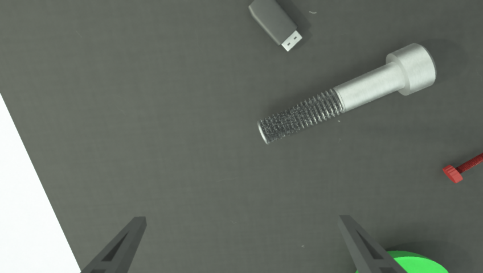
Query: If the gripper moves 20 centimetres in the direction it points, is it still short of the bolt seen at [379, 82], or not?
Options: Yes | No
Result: No
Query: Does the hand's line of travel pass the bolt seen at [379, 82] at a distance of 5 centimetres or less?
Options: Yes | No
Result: No
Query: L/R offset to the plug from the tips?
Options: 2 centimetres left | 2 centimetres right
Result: 2 centimetres right
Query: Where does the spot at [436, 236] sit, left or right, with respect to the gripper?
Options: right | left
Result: right
